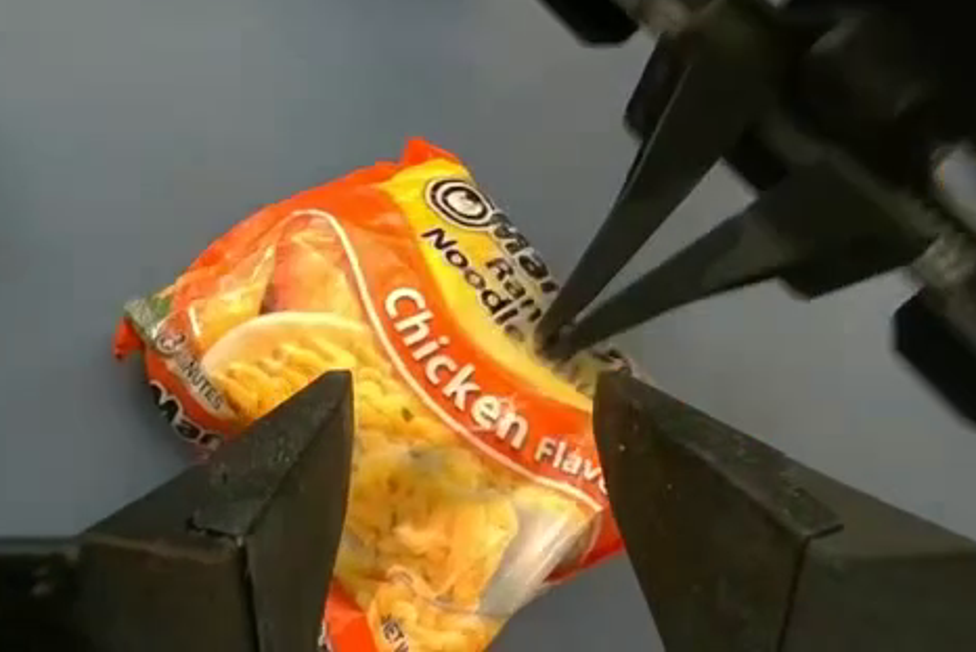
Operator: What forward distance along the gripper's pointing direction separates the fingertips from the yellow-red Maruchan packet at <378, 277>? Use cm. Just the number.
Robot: 6
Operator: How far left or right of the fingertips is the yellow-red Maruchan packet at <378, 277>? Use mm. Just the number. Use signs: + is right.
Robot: -19
